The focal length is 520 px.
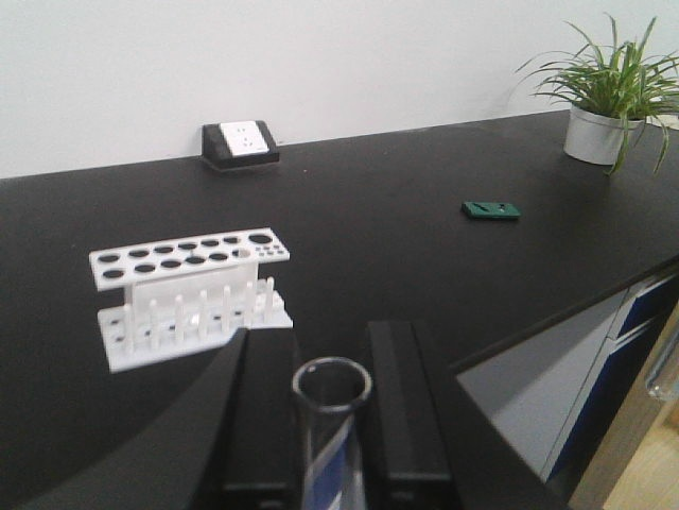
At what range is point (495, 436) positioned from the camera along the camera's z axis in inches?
3.34

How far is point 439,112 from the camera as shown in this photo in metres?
1.512

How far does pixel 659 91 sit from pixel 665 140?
15.9 cm

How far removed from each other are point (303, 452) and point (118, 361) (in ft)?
1.726

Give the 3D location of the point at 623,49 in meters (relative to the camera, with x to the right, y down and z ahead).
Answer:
(0.754, -0.472, 1.347)

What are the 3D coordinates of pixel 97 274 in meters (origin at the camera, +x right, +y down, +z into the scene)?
(-0.243, 0.043, 0.551)

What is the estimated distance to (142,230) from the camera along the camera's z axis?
823mm

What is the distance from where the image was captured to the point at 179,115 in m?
1.059

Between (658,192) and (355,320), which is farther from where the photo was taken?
(658,192)

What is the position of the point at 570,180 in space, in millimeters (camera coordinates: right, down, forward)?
(567, -126, 1234)

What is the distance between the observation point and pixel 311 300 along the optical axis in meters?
0.707

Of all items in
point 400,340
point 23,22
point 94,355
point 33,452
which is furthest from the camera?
point 23,22

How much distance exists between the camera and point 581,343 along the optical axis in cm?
112.2

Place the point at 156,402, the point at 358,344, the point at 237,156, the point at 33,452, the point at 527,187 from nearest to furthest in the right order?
the point at 33,452 < the point at 156,402 < the point at 358,344 < the point at 237,156 < the point at 527,187

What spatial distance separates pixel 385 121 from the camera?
4.606 ft

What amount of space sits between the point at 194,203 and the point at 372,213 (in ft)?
1.057

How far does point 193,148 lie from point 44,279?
1.646 ft

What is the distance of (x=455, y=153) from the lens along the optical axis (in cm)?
132.1

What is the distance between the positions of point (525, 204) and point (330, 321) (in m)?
0.600

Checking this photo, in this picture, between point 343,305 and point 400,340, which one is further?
point 343,305

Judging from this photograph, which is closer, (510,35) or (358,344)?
(358,344)

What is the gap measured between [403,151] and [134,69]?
64.2 cm

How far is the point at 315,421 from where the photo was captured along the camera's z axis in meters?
0.097
